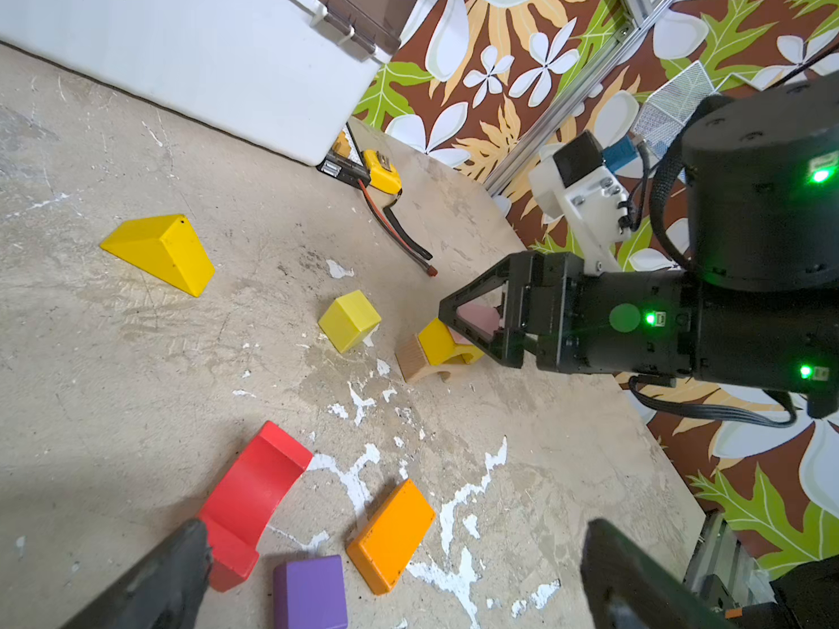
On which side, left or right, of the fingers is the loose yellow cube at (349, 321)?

left

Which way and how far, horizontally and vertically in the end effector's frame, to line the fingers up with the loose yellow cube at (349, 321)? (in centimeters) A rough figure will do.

left: 3 cm, down: 3 cm

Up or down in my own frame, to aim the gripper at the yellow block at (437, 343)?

down

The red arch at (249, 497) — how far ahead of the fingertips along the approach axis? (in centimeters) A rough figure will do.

7 cm

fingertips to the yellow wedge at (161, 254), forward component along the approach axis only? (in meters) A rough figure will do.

0.16 m

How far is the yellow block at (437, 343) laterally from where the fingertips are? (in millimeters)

right: 36 mm

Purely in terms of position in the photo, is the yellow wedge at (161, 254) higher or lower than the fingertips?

higher

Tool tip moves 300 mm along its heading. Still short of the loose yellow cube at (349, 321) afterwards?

no

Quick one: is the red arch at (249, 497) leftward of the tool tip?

yes

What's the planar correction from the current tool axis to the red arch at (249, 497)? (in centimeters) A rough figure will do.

left: 7 cm, down: 7 cm

